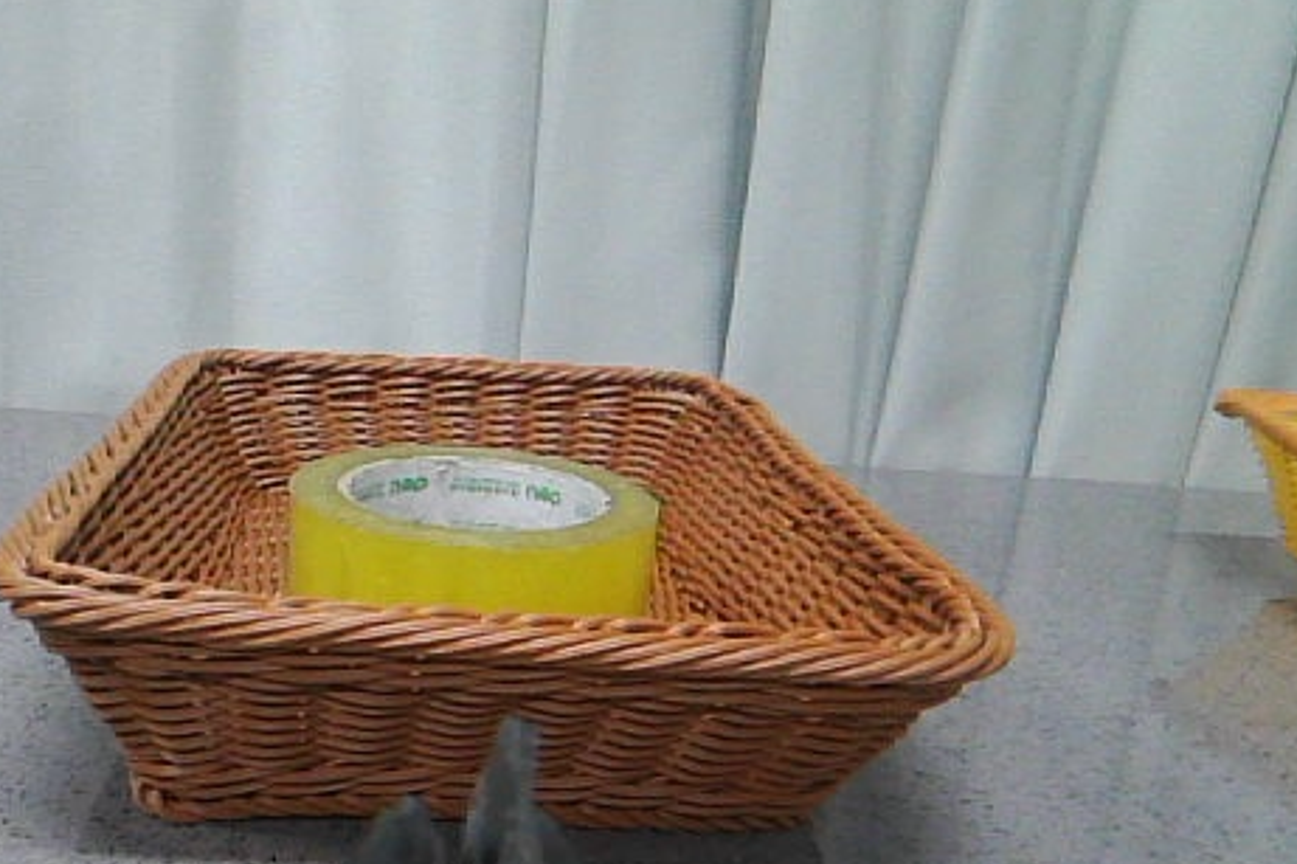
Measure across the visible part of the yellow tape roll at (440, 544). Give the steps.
Actual size ~ 10.3 cm
Opposite edges: (291, 517), (654, 538)
Apparent size = sqrt((654 - 291)**2 + (538 - 517)**2) = 364 px
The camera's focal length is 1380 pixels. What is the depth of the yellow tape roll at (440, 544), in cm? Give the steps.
Distance = focal length * actual size / apparent size = 1380 * 10.3 / 364 = 39.0 cm
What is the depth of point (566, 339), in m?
0.771
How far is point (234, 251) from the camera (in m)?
0.748
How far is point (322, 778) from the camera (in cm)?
33.3
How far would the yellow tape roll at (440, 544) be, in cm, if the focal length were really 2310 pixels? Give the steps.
Distance = focal length * actual size / apparent size = 2310 * 10.3 / 364 = 65.4 cm
